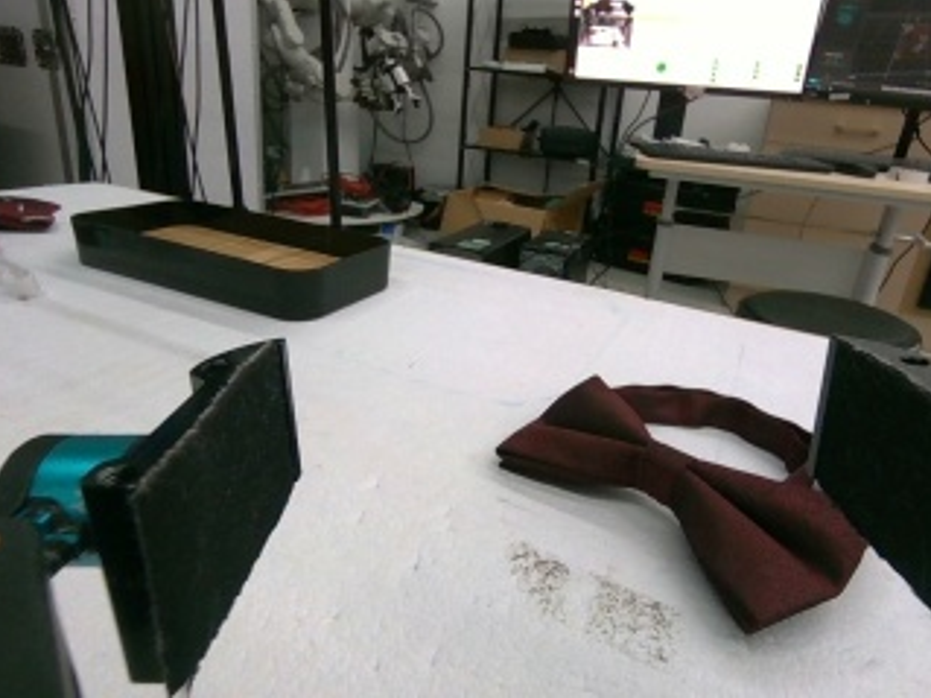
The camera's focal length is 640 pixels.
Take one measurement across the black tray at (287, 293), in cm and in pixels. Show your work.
Real span ≈ 20.3 cm
Opposite edges: (75, 227), (384, 288)
Apparent span = √((384 − 75)² + (288 − 227)²) = 315 px
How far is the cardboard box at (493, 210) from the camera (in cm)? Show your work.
Real span ≈ 61.7 cm
Opposite edges: (444, 212), (584, 208)
Apparent span = √((584 − 444)² + (212 − 208)²) = 140 px
Distance from the camera = focal length × real span / apparent span = 640 × 61.7 / 140 = 282.1 cm
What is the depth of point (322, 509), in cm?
20.6
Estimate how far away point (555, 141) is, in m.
2.955
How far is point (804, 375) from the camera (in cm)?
34.0
